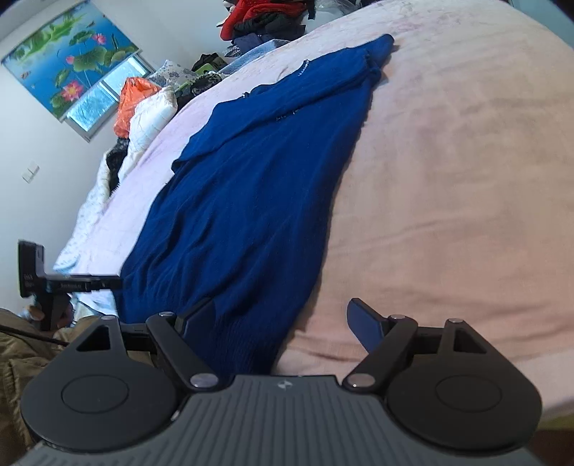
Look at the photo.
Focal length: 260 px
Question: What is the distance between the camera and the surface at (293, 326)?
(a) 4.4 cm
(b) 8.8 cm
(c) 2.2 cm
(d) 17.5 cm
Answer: (d)

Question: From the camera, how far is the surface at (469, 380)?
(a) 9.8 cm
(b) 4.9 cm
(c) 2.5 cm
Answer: (b)

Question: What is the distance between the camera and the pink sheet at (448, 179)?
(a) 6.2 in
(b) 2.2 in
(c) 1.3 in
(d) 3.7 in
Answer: (a)

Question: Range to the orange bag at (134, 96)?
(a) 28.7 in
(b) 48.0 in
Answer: (b)

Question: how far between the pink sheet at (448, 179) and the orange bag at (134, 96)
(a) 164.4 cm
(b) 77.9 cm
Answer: (a)

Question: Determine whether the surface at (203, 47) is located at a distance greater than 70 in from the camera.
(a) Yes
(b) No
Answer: (a)

